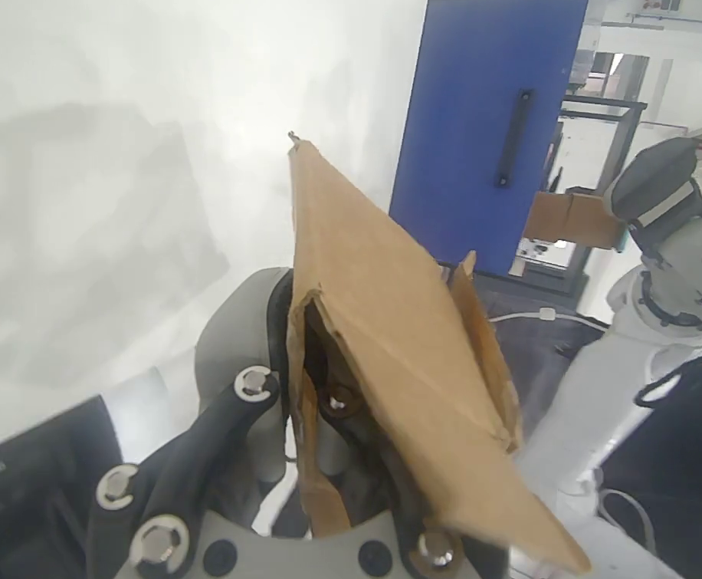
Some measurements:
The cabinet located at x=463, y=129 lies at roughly 0.612 m from the camera.
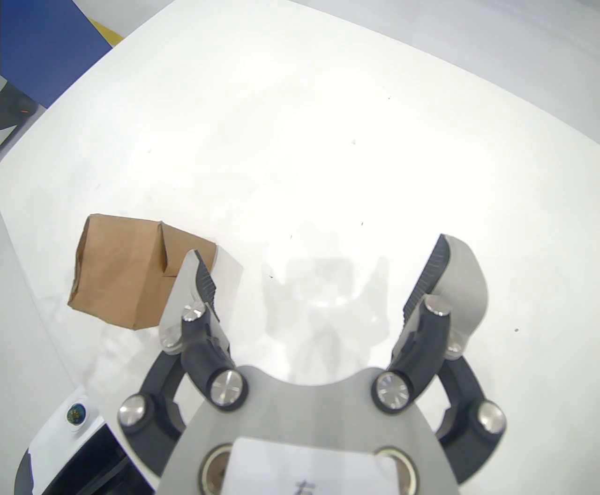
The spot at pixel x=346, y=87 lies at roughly 0.298 m from the camera.
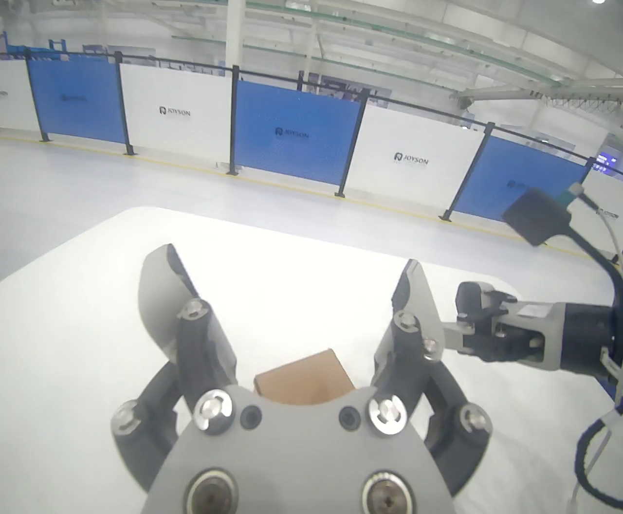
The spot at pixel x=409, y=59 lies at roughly 4.194 m from the camera.
